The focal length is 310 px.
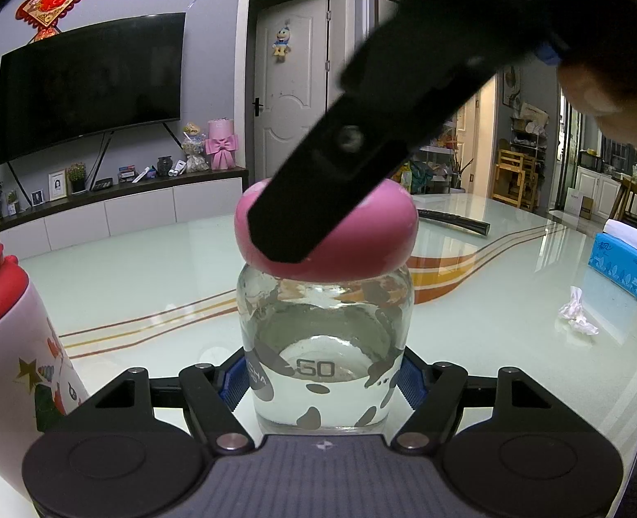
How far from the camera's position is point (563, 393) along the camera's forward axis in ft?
0.517

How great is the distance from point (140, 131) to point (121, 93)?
0.274 metres

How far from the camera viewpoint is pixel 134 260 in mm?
371

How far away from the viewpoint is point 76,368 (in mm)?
176

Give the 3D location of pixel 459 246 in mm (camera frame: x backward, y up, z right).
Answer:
(-435, 22, 214)

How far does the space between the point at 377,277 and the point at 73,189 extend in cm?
193.9

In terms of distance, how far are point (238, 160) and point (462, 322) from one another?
1.782 metres

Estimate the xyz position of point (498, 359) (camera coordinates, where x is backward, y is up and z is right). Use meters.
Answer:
(-0.201, -0.077, 0.141)

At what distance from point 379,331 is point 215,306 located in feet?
0.705

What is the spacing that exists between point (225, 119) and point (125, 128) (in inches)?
23.32

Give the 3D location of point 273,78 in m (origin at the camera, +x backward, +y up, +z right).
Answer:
(-2.353, 1.589, -0.398)

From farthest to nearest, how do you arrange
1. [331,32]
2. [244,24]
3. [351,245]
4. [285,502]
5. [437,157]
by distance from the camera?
1. [437,157]
2. [331,32]
3. [244,24]
4. [351,245]
5. [285,502]

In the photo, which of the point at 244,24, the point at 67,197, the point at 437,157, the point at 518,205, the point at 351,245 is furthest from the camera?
the point at 518,205

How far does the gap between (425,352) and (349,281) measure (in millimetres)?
167

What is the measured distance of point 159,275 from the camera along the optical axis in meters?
0.328

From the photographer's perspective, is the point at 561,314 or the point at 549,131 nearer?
the point at 561,314

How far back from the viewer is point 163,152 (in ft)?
5.182

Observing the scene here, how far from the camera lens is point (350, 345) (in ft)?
0.294

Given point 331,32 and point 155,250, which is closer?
point 155,250

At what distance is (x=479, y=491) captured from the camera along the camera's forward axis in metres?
0.038

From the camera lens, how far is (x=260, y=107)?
2.521 m

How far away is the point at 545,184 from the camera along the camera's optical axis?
2.768 metres

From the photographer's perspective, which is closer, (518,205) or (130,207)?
(130,207)
